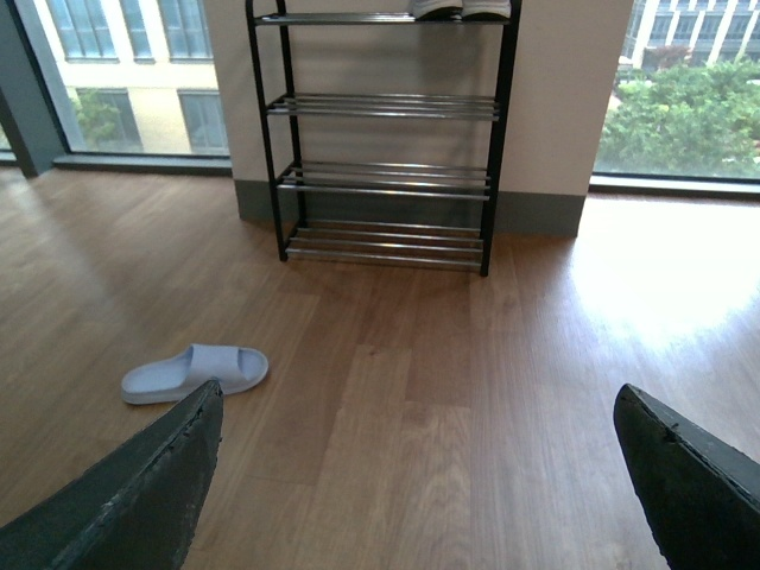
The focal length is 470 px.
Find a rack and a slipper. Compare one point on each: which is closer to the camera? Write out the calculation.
Rack: pixel (349, 240), depth ≈ 125.1 cm
Slipper: pixel (164, 380), depth ≈ 78.2 cm
Compare the depths: 78.2 < 125.1
Answer: slipper
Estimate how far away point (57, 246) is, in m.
1.226
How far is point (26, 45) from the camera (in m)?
1.593
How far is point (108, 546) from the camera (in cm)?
6.3
